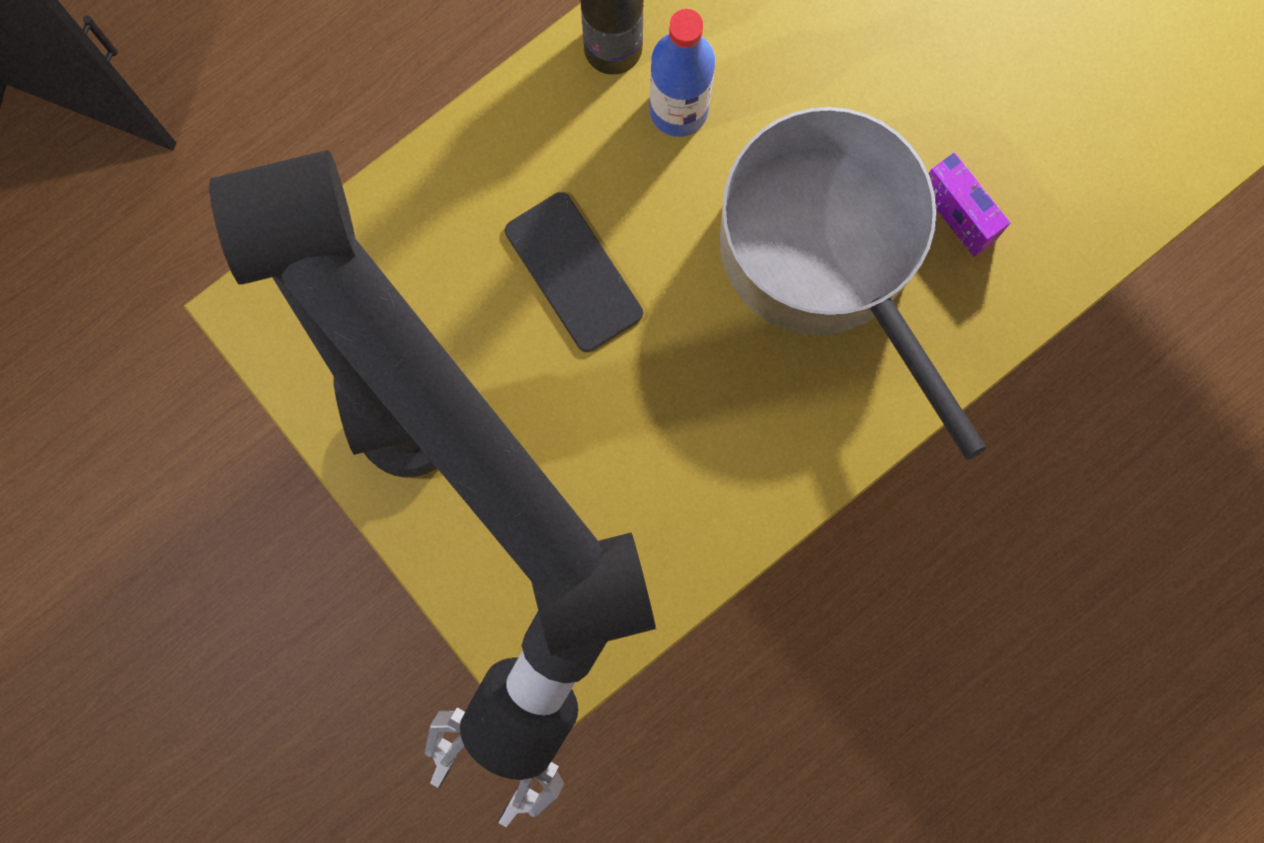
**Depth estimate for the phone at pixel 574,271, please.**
5.8 ft

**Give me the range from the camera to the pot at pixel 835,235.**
5.8 ft

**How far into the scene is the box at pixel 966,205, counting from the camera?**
5.6 ft

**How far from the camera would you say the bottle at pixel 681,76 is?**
5.4 ft

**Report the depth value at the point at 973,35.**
6.0 ft

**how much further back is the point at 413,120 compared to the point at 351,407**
3.9 ft

